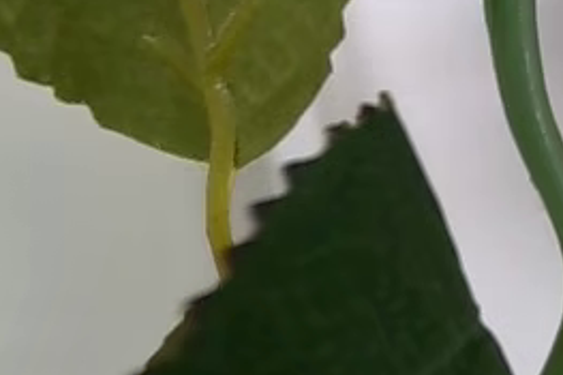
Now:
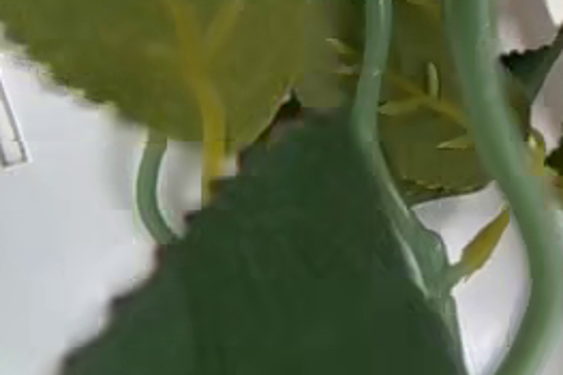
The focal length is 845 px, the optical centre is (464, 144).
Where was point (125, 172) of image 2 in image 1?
out of view
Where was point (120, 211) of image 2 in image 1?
out of view
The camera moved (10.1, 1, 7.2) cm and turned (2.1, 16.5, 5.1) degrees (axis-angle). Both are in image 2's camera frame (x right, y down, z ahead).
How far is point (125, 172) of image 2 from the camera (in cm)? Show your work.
Match in image 1: out of view, so can't triangulate
Depth by eye ≈ 19.3 cm
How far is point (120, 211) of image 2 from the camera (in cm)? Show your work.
Match in image 1: out of view, so can't triangulate
Depth by eye ≈ 19.1 cm
